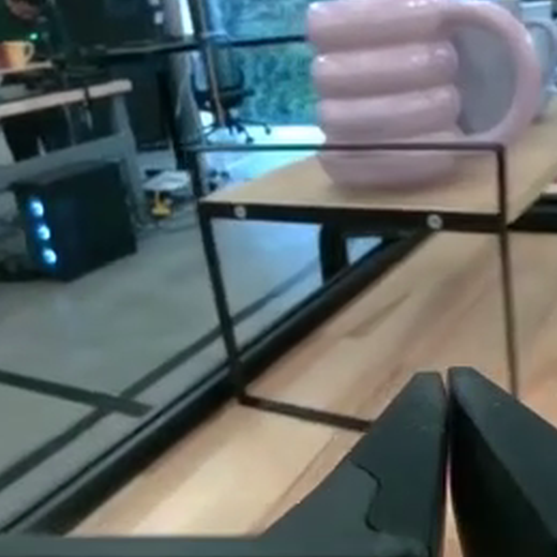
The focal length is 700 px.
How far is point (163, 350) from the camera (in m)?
2.554
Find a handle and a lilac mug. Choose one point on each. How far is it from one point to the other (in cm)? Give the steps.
Handle: pixel (480, 13), depth ≈ 36.9 cm
Lilac mug: pixel (380, 35), depth ≈ 38.3 cm
Difference across the image ≈ 5.4 cm
Depth difference = 38.3 - 36.9 = 1.4 cm
Total distance = √(difference across the image² + depth difference²) = √(5.4² + 1.4²) = 5.6 cm
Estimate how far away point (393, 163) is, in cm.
38.3
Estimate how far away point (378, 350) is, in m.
0.543
